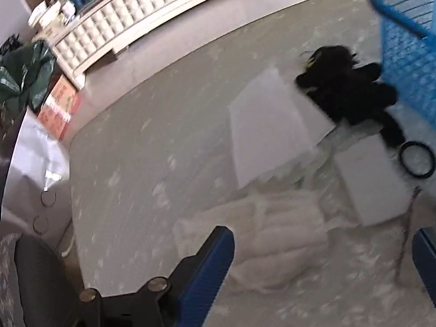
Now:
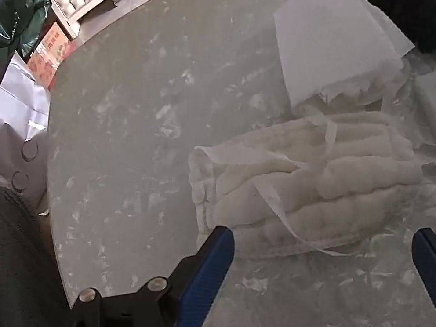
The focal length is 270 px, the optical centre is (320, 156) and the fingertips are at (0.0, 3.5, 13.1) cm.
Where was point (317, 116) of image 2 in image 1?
[255, 196]
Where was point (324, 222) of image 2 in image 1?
[259, 270]
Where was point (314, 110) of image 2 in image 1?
[254, 191]
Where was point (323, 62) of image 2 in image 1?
[259, 154]
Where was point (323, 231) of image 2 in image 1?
[259, 276]
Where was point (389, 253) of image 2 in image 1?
[311, 291]
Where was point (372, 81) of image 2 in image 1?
[295, 166]
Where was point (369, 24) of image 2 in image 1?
[293, 118]
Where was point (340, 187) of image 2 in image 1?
[266, 248]
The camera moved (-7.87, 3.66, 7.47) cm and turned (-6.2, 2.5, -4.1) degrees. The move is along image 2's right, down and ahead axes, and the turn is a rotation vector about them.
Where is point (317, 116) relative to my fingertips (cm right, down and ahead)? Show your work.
Match in image 1: (255, 196)
Lens distortion: small
Corrected for the turn = (255, 196) rotated by (6.2, -2.5, 4.1) degrees = (241, 162)
Parallax in x = 241 - 317 = -76 px
Pixels from centre = 241 - 320 = -79 px
Depth = (focal length * move right - pixels from centre * move ahead) / parallax = (270 * (-7.87) - (-79) * 7.47) / (-76) = (-2124.9 - (-590.13)) / (-76) = -1534.77 / (-76) = 20.2 cm
Right of the camera = (x - centre x) * depth / focal length = (317 - 320) * 20.2 / 270 = -0.2 cm
Down from the camera = (y - centre y) * depth / focal length = (116 - 156) * 20.2 / 270 = -3.0 cm
Offset = (right, down, depth) - fingertips = (-0.2, -3.0, 20.2) - (0.0, 3.5, 13.1) = (-0.2, -6.5, 7.1) cm
Between the fingers? no
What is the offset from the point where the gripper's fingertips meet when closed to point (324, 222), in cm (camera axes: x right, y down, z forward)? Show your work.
Match in image 1: (259, 270)
Lens distortion: too large to triangulate
Depth ≈ 16.8 cm
Right of the camera = (x - centre x) * depth / focal length = (324 - 320) * 16.8 / 270 = 0.2 cm
Down from the camera = (y - centre y) * depth / focal length = (222 - 156) * 16.8 / 270 = 4.1 cm
Offset = (right, down, depth) - fingertips = (0.2, 4.1, 16.8) - (0.0, 3.5, 13.1) = (0.2, 0.6, 3.7) cm
Between the fingers? no
